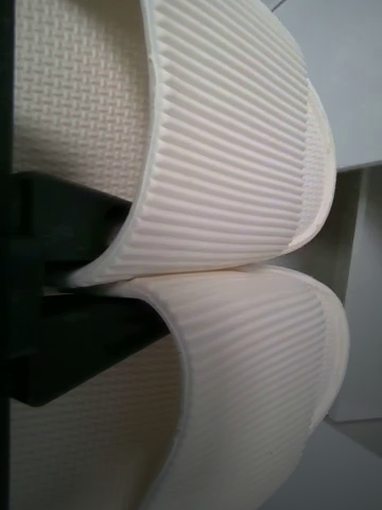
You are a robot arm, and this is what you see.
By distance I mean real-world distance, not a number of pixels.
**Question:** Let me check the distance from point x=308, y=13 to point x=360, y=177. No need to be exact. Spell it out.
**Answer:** two hundred four millimetres

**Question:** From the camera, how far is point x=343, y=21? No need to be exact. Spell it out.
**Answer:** three hundred forty-nine millimetres

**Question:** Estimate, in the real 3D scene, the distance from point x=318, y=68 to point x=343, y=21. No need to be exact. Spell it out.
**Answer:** forty-seven millimetres

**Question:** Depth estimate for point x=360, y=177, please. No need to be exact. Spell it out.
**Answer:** three hundred eighty-five millimetres

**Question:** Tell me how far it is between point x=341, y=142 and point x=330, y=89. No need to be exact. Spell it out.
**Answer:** sixty-seven millimetres

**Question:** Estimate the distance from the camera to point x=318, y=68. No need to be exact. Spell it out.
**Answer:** three hundred sixty-nine millimetres

